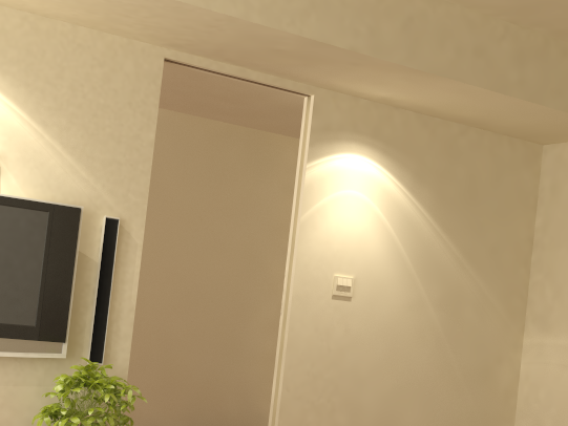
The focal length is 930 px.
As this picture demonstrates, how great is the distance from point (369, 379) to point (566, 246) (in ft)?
5.31

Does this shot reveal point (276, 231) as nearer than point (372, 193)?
No

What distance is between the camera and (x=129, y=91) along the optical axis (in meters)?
4.93

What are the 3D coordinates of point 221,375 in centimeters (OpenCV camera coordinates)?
(-59, 153, 871)

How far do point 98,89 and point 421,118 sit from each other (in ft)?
6.87

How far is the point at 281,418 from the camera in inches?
209

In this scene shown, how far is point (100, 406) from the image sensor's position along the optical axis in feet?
15.7

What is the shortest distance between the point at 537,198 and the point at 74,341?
3334 millimetres

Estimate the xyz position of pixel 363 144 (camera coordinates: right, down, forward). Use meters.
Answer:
(0.48, -0.41, 5.66)

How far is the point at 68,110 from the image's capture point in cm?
476

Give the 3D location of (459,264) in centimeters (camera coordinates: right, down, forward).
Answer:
(114, 34, 601)

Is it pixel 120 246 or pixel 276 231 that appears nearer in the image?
pixel 120 246

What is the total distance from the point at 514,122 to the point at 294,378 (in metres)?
2.10

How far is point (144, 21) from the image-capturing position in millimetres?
4602

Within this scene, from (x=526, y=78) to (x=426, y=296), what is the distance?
1.49m

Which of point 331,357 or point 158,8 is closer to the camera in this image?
point 158,8

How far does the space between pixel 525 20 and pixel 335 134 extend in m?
1.24

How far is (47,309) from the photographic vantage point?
14.9 ft

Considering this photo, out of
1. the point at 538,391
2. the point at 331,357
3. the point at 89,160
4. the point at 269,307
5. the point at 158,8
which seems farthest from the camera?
the point at 269,307

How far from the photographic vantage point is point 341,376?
5.53m

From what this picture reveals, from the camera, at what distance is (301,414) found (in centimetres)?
538

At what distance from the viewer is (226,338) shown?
876cm

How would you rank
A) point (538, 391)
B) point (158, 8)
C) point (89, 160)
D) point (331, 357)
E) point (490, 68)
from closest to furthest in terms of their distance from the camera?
point (158, 8), point (89, 160), point (490, 68), point (331, 357), point (538, 391)
